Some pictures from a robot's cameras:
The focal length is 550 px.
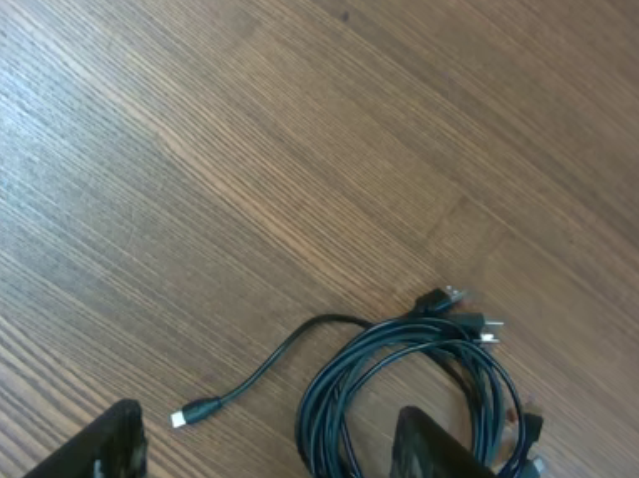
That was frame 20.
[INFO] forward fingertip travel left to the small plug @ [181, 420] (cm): 14.9
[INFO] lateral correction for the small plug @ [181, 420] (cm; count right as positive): -5.0
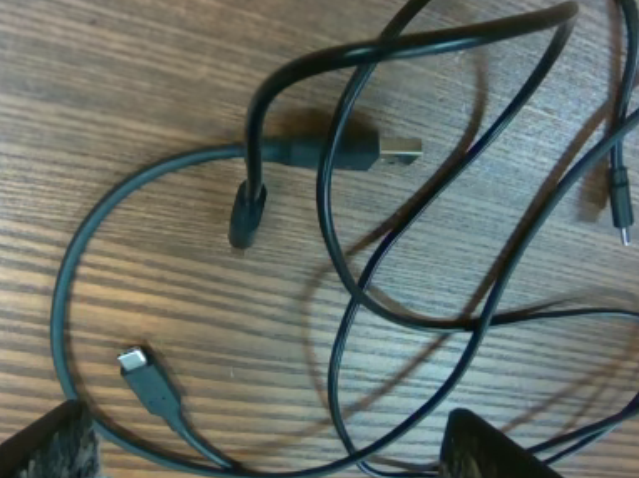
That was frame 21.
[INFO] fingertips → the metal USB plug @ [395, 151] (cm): 10.0
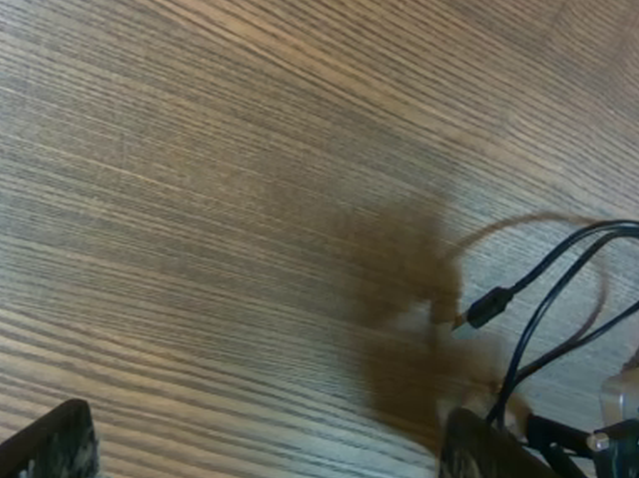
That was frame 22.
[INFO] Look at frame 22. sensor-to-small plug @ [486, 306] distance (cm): 25.6
